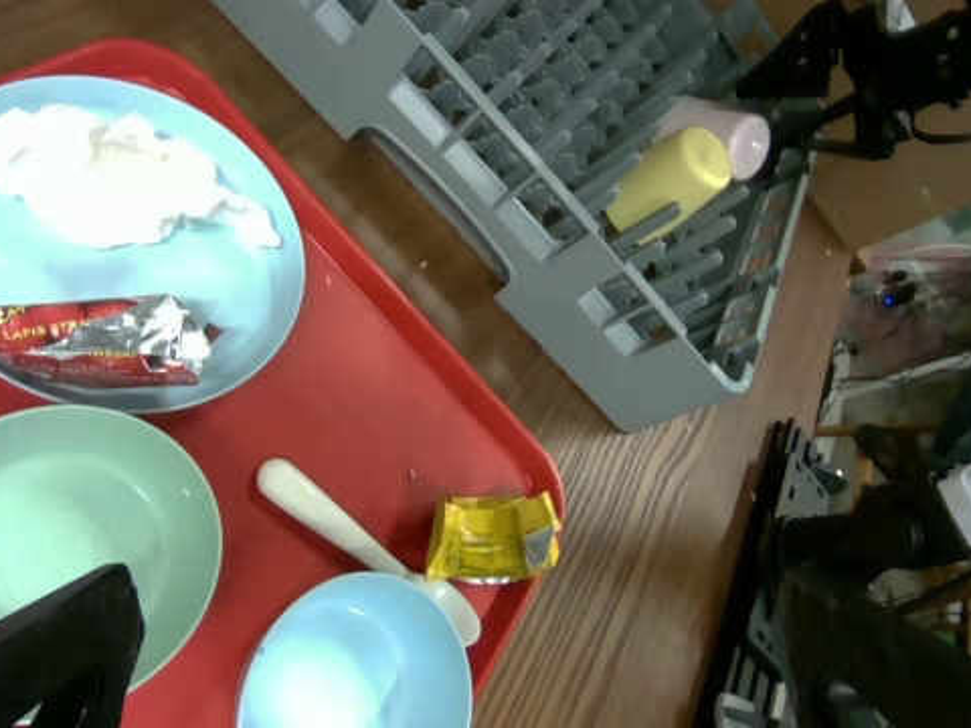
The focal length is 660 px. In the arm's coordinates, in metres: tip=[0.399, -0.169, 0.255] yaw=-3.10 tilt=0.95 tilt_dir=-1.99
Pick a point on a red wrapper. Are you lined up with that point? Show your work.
Red wrapper: pixel (79, 332)
Where the gripper would land if lowered vertically: (167, 606)
Offset right in the image ≈ -0.056 m
Offset up in the image ≈ 0.108 m
Image right, in the arm's axes = (cos(yaw), sin(yaw)) = (cos(-3.10), sin(-3.10)) = (-0.999, -0.042)
Image up, in the arm's axes = (-sin(yaw), cos(yaw)) = (0.042, -0.999)
Move = offset right · image right + offset up · image up = -0.056 · (-0.999, -0.042) + 0.108 · (0.042, -0.999) = (0.060, -0.106) m
New position = tip + move = (0.399, -0.169) + (0.060, -0.106) = (0.459, -0.275) m
Distance to move = √(0.060² + (-0.106)²) = 0.122 m
Lined up (within 0.02 m)? 0.122 ≥ 0.02, so no
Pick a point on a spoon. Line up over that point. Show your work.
Spoon: pixel (344, 536)
Where the gripper would land if lowered vertically: (167, 606)
Offset right in the image ≈ 0.089 m
Offset up in the image ≈ 0.037 m
Image right, in the arm's axes = (cos(yaw), sin(yaw)) = (cos(-3.10), sin(-3.10)) = (-0.999, -0.042)
Image up, in the arm's axes = (-sin(yaw), cos(yaw)) = (0.042, -0.999)
Move = offset right · image right + offset up · image up = 0.089 · (-0.999, -0.042) + 0.037 · (0.042, -0.999) = (-0.087, -0.041) m
New position = tip + move = (0.399, -0.169) + (-0.087, -0.041) = (0.312, -0.210) m
Distance to move = √((-0.087)² + (-0.041)²) = 0.096 m
Lined up before the move (within 0.02 m)? 0.096 ≥ 0.02, so no
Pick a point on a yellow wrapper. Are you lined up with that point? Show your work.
Yellow wrapper: pixel (492, 544)
Where the gripper would land if lowered vertically: (167, 606)
Offset right in the image ≈ 0.174 m
Offset up in the image ≈ 0.037 m
Image right, in the arm's axes = (cos(yaw), sin(yaw)) = (cos(-3.10), sin(-3.10)) = (-0.999, -0.042)
Image up, in the arm's axes = (-sin(yaw), cos(yaw)) = (0.042, -0.999)
Move = offset right · image right + offset up · image up = 0.174 · (-0.999, -0.042) + 0.037 · (0.042, -0.999) = (-0.172, -0.044) m
New position = tip + move = (0.399, -0.169) + (-0.172, -0.044) = (0.227, -0.213) m
Distance to move = √((-0.172)² + (-0.044)²) = 0.178 m
Lined up (within 0.02 m)? 0.178 ≥ 0.02, so no
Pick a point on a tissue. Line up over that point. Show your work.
Tissue: pixel (108, 172)
Where the gripper would land if lowered vertically: (167, 606)
Offset right in the image ≈ -0.059 m
Offset up in the image ≈ 0.197 m
Image right, in the arm's axes = (cos(yaw), sin(yaw)) = (cos(-3.10), sin(-3.10)) = (-0.999, -0.042)
Image up, in the arm's axes = (-sin(yaw), cos(yaw)) = (0.042, -0.999)
Move = offset right · image right + offset up · image up = -0.059 · (-0.999, -0.042) + 0.197 · (0.042, -0.999) = (0.067, -0.194) m
New position = tip + move = (0.399, -0.169) + (0.067, -0.194) = (0.466, -0.363) m
Distance to move = √(0.067² + (-0.194)²) = 0.205 m
Lined up before the move (within 0.02 m)? 0.205 ≥ 0.02, so no
